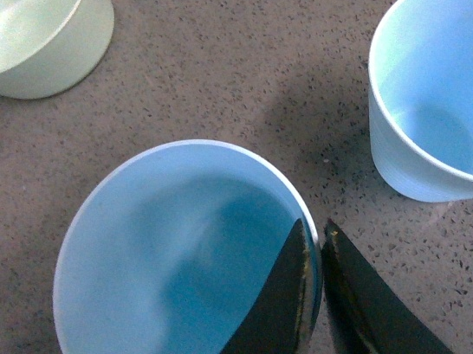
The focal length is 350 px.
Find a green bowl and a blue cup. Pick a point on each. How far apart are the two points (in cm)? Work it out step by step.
Green bowl: pixel (43, 16), depth ≈ 24.3 cm
Blue cup: pixel (174, 241), depth ≈ 15.2 cm
Difference across the image ≈ 18.1 cm
Depth difference = 24.3 - 15.2 = 9.1 cm
Distance = √(difference across the image² + depth difference²) = √(18.1² + 9.1²) = 20.3 cm
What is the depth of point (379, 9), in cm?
21.1
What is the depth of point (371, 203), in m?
0.177
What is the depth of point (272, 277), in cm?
7.4
